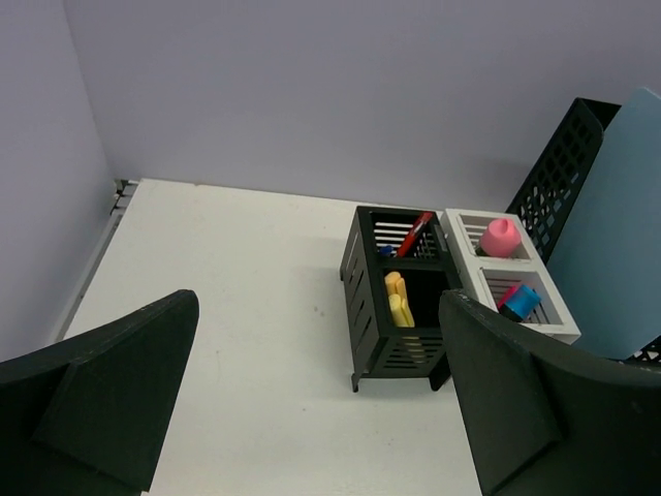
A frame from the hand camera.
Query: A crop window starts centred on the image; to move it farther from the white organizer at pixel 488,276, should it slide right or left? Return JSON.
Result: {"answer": "left"}
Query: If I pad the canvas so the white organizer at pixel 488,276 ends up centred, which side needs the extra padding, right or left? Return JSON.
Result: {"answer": "right"}
